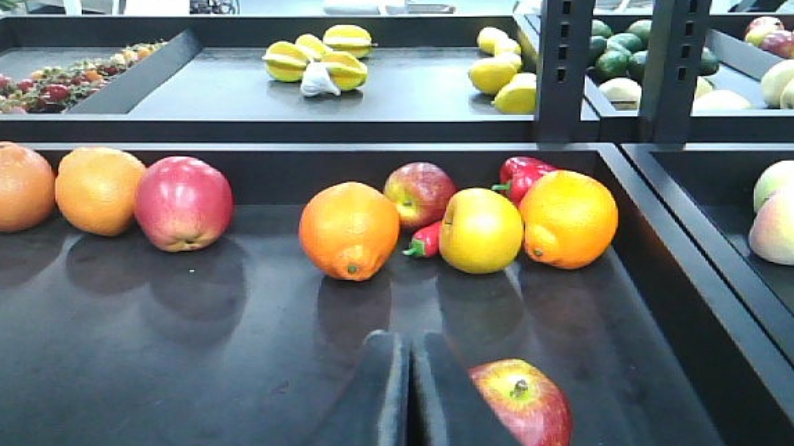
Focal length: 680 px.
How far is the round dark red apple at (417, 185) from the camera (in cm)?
74.6
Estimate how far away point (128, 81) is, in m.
1.210
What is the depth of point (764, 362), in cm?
44.4
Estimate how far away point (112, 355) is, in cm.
56.6
